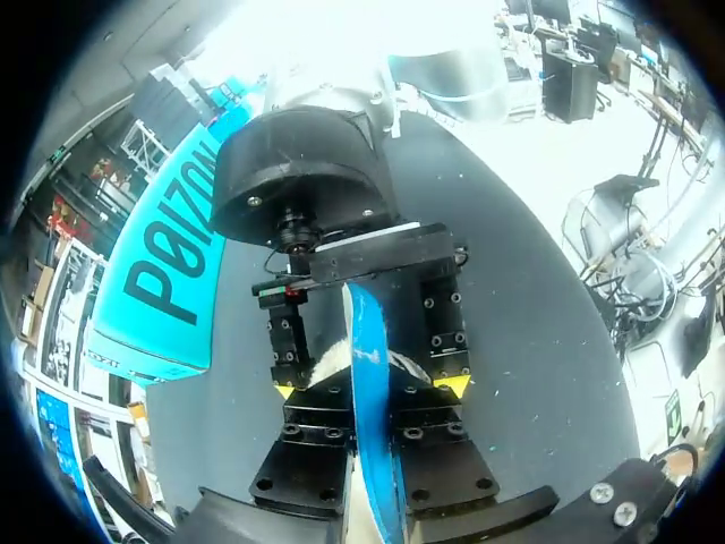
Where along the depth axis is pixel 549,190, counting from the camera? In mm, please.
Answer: 919 mm
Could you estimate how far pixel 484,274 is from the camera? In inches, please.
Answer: 6.5 in
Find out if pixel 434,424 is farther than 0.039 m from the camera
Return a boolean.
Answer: true
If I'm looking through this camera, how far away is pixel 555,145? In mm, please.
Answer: 1023 mm
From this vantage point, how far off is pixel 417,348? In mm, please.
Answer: 157 mm
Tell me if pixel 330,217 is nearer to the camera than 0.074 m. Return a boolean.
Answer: false
